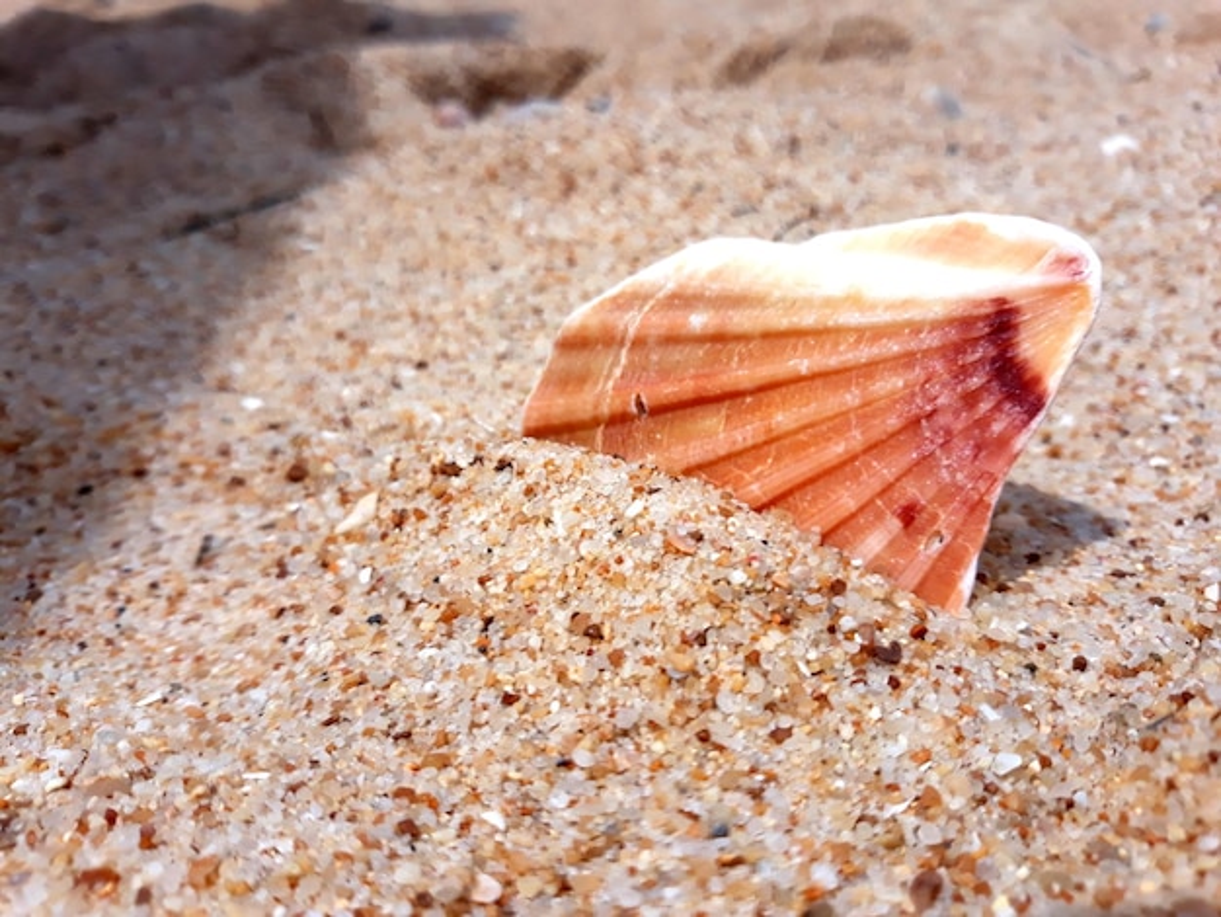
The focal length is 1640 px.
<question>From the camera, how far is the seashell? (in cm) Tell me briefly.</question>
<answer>The depth at the seashell is 10.7 cm.</answer>
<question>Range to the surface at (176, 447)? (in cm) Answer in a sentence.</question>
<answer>The camera sees the surface at (176, 447) at a depth of 13.7 cm.</answer>
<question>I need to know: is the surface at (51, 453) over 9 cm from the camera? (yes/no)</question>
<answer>yes</answer>
